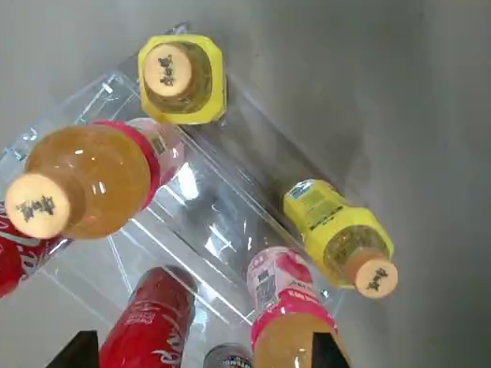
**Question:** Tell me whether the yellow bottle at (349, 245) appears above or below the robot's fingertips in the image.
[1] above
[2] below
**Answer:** [1]

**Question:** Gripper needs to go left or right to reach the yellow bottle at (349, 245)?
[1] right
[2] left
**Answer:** [1]

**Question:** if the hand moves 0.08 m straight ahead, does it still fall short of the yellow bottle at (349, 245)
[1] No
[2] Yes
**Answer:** [2]

